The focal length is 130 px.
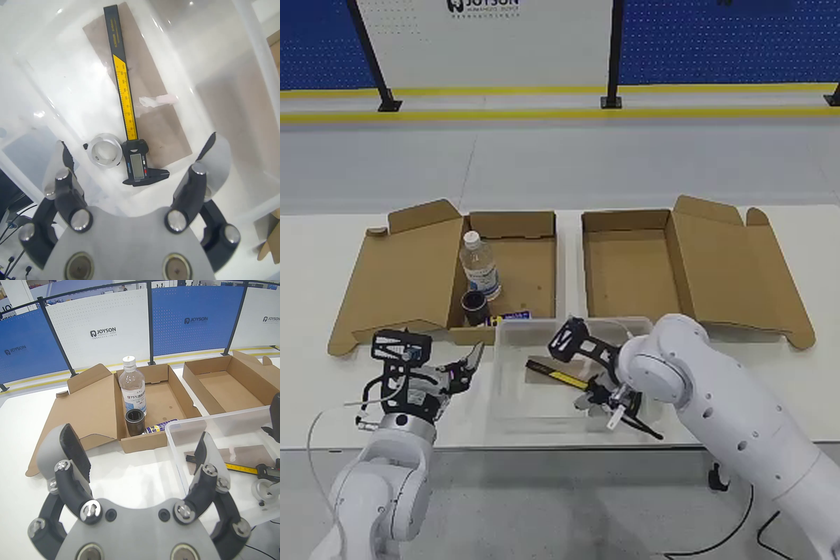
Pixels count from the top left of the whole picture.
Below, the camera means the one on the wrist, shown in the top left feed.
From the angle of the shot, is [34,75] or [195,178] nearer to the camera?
[195,178]

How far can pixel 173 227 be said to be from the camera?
0.182 ft

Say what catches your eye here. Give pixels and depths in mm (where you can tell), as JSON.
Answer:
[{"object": "silver metal ring", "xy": [105, 150]}, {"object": "black-and-yellow digital caliper", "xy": [125, 93], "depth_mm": 155}, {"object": "flat brown plate", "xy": [164, 132], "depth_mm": 184}, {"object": "clear plastic bin", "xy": [279, 132]}]

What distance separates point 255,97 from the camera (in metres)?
0.18

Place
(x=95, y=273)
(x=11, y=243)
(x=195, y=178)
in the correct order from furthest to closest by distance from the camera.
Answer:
(x=11, y=243), (x=195, y=178), (x=95, y=273)

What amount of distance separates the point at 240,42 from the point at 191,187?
7.70 inches

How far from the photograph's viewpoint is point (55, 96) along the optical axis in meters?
0.16

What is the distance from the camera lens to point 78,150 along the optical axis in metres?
0.18

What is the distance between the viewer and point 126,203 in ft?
0.73

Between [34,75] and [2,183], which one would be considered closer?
[34,75]

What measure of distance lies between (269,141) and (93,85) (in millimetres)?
278

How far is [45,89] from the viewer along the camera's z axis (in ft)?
0.50

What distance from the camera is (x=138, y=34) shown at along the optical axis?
5.56 inches

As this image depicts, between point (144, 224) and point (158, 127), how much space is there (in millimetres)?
136

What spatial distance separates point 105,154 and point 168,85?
12.8 cm

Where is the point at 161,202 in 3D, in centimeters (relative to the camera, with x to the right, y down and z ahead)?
(3.7, 10.9, 22.6)

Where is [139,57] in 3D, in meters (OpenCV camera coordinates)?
(-0.001, -0.101, 0.150)

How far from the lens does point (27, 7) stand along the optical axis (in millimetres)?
120
